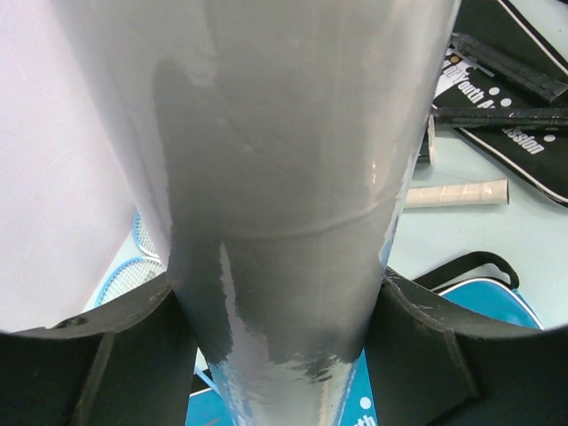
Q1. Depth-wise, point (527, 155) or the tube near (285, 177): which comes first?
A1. the tube near (285, 177)

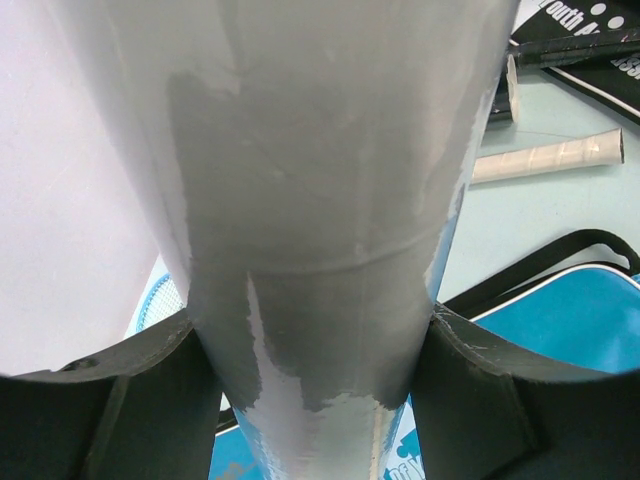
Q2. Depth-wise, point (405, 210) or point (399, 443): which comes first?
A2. point (405, 210)

